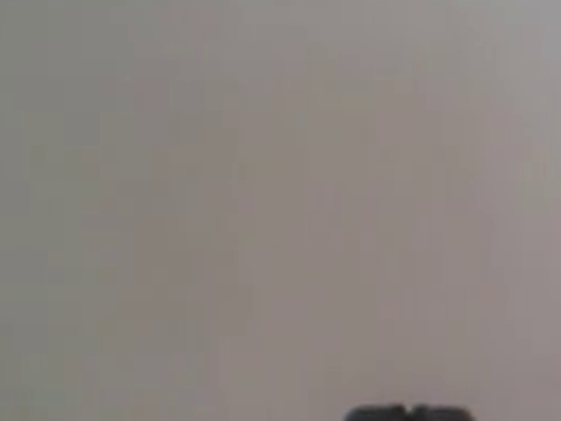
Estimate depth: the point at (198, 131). 353 mm
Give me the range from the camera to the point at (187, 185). 353 mm
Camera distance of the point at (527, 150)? 349 mm
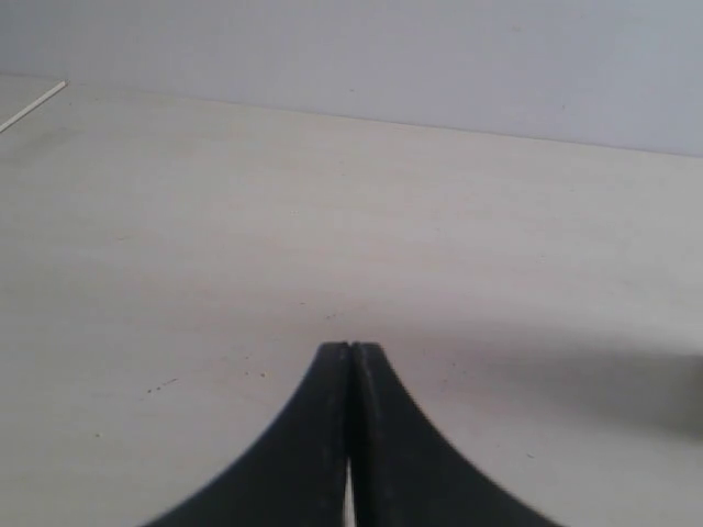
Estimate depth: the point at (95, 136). 563 mm
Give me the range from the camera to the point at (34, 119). 583 mm
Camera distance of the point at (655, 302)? 428 mm
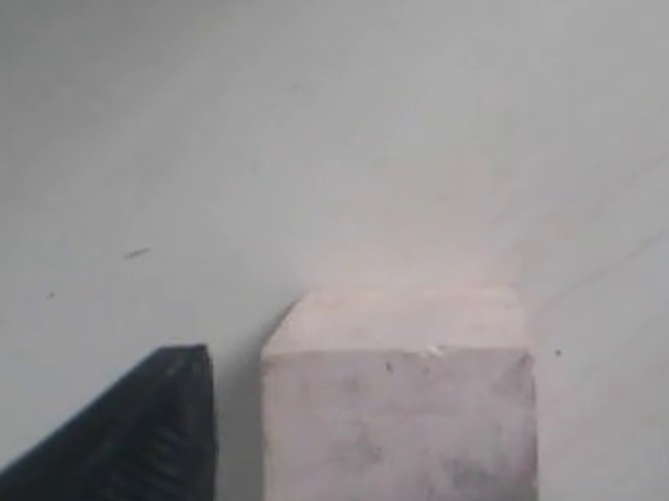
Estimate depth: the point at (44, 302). 188 mm
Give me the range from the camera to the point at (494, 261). 174 mm
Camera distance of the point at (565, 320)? 174 mm
